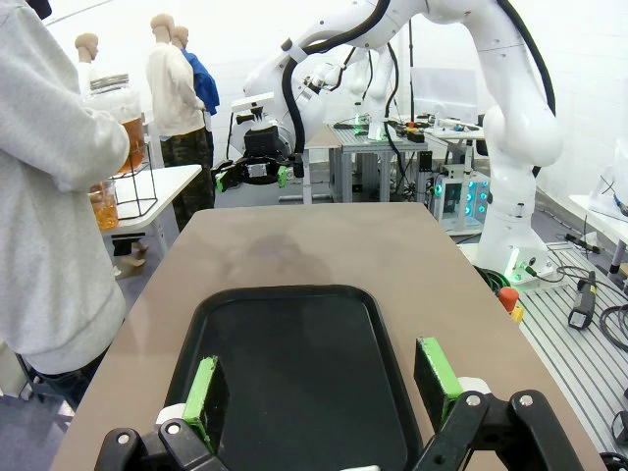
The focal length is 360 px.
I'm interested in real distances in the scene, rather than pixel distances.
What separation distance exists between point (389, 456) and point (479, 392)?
0.266 m

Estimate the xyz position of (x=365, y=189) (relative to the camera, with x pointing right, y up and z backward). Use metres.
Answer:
(0.444, 0.458, -3.105)

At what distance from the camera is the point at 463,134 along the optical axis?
221.2cm

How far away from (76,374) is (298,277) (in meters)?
0.426

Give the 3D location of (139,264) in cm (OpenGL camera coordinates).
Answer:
(-123.5, -16.0, -230.2)

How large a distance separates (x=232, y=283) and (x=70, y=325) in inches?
11.06

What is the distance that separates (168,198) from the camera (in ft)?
3.172

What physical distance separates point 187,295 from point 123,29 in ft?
12.881

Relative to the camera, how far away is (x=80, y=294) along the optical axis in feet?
1.522

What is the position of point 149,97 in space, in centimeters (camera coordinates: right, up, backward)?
(-170.5, 148.4, -319.2)

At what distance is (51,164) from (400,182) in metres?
2.474

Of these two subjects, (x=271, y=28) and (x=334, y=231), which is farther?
(x=271, y=28)

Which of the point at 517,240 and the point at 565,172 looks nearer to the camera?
the point at 517,240

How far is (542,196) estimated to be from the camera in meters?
2.876

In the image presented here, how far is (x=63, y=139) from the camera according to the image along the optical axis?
0.359 meters

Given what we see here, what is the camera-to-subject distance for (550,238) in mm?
2395

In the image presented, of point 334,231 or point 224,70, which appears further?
point 224,70

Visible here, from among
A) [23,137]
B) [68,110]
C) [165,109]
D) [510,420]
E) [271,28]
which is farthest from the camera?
[271,28]

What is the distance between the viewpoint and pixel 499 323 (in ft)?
1.531

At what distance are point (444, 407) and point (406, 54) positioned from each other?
3802 millimetres

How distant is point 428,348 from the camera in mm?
122

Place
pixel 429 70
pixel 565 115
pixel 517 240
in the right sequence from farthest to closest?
pixel 565 115 → pixel 429 70 → pixel 517 240

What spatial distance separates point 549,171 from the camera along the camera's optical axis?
8.985ft
